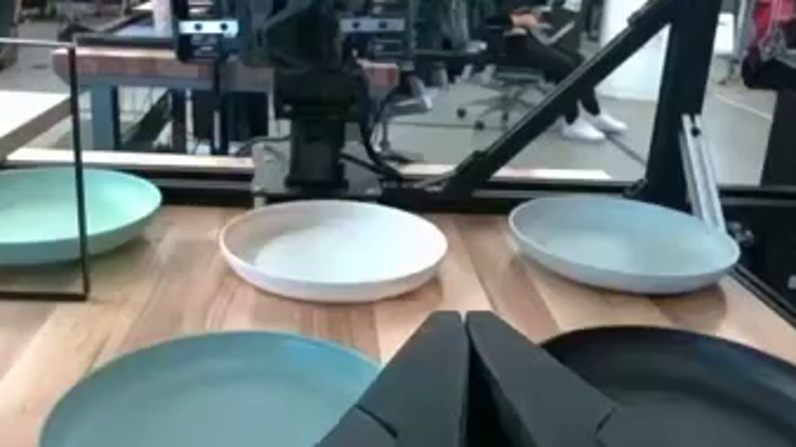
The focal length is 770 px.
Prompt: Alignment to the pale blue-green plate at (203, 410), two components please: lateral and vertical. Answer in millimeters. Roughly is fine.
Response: left 122 millimetres, down 194 millimetres

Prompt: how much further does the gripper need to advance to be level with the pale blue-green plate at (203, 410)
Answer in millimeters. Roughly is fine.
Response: 267 millimetres

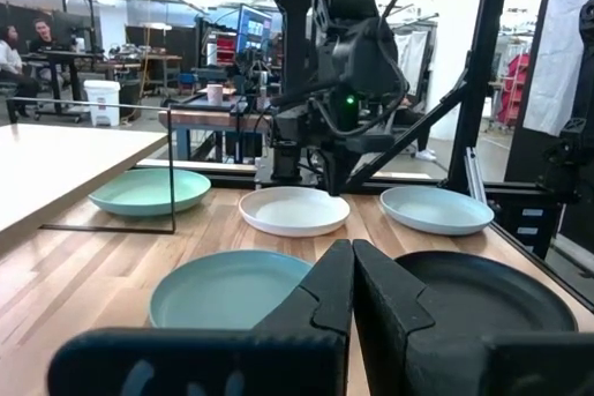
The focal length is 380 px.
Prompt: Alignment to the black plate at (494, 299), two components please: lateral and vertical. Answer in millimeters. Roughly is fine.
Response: right 192 millimetres, down 212 millimetres

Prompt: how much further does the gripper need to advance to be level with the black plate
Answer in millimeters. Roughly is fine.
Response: 271 millimetres

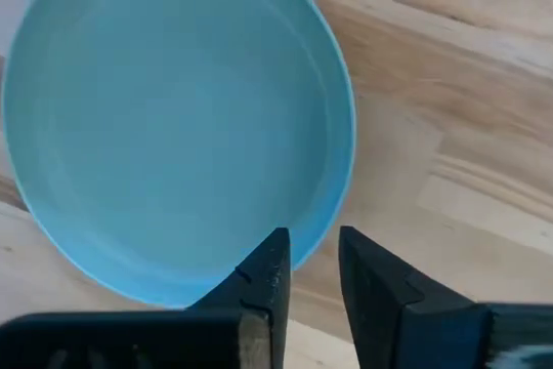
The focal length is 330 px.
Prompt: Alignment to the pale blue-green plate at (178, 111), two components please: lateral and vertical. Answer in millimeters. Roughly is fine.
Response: left 68 millimetres, up 30 millimetres

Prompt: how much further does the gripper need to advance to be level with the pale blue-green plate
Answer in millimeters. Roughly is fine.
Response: 89 millimetres

